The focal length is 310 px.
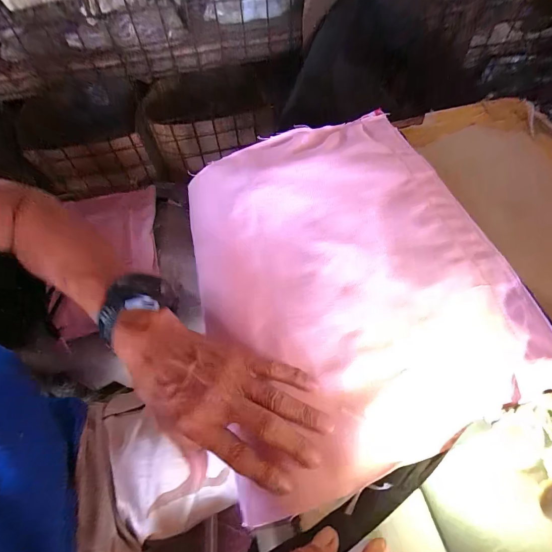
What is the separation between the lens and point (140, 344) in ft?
0.847

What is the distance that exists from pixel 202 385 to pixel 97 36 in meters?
0.797

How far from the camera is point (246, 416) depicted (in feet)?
0.737

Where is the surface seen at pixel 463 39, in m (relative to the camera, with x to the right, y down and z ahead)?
(0.602, -0.755, 0.986)

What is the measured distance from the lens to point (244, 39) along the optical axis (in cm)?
75.1

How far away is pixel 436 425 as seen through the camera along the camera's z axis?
0.796 ft

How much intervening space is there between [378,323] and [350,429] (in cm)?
9.4

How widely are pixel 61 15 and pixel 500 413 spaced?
37.98 inches

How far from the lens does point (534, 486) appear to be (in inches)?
8.75

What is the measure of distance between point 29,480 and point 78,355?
0.511 meters

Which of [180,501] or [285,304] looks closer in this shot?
[285,304]

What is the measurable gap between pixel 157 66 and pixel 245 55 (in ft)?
0.724

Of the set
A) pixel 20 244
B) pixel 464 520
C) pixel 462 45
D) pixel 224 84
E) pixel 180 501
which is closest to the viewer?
pixel 464 520

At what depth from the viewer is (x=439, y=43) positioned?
1000 millimetres

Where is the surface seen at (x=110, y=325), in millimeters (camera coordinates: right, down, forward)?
(-136, 41, 267)

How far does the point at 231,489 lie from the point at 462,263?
0.373m

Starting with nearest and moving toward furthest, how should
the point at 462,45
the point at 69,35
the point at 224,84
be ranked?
the point at 69,35
the point at 224,84
the point at 462,45

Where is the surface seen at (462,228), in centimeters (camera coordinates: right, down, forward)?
(19.5, -4.9, 31.9)

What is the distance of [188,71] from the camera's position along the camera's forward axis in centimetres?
81.1

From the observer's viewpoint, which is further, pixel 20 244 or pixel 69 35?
pixel 69 35

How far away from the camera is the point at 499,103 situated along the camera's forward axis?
18.42 inches

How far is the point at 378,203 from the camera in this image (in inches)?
13.50

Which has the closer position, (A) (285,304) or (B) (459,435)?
(B) (459,435)
